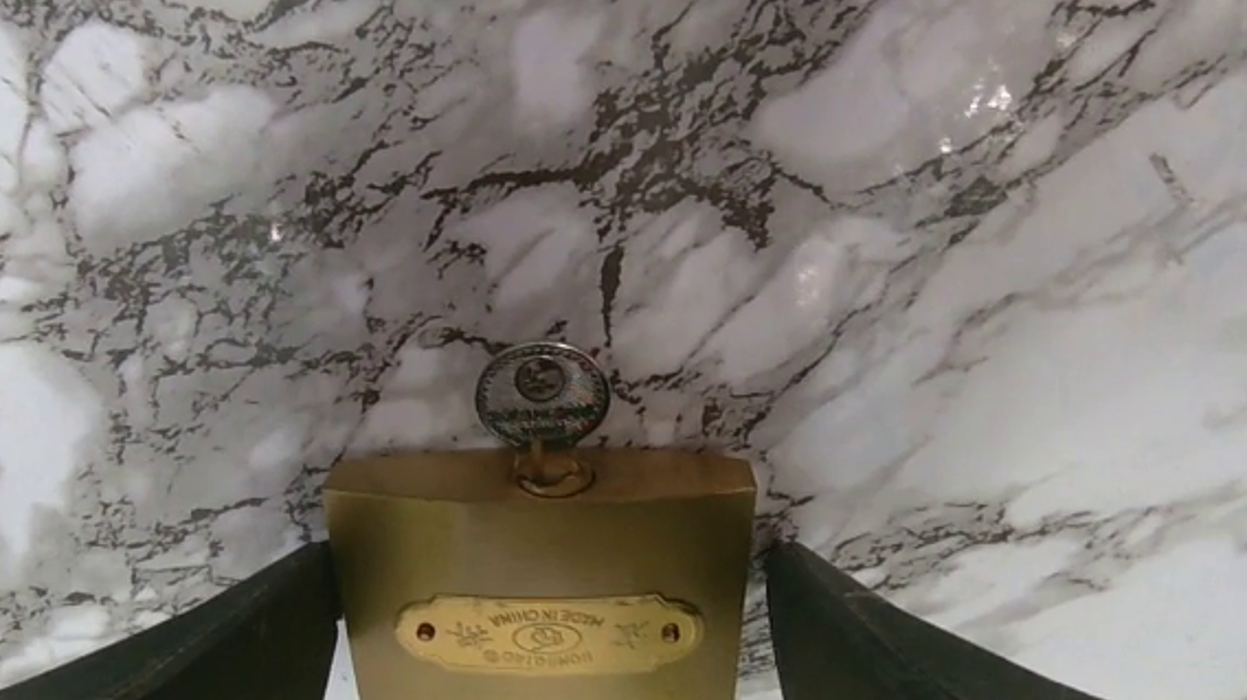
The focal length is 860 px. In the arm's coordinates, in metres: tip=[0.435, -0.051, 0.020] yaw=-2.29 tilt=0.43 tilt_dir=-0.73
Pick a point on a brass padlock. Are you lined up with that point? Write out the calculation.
Brass padlock: pixel (543, 589)
Going straight down, the gripper lands at: (553, 564)
Error right in the picture ≈ 0.000 m
Error up in the picture ≈ 0.005 m, ignoring height (the point only appears below the landing spot because of the viewpoint)
Picture right, in the arm's axes = (cos(yaw), sin(yaw)) = (cos(-2.29), sin(-2.29)) = (-0.659, -0.752)
Picture up, in the arm's axes = (-sin(yaw), cos(yaw)) = (0.752, -0.659)
Move = error right × picture right + error up × picture up = 0.000 × (-0.659, -0.752) + 0.005 × (0.752, -0.659) = (0.004, -0.003) m
New position = tip + move = (0.435, -0.051) + (0.004, -0.003) = (0.439, -0.054) m
Length of the move = √(0.004² + (-0.003)²) = 0.005 m
Lined up (within 0.02 m)? 0.005 < 0.02, so yes
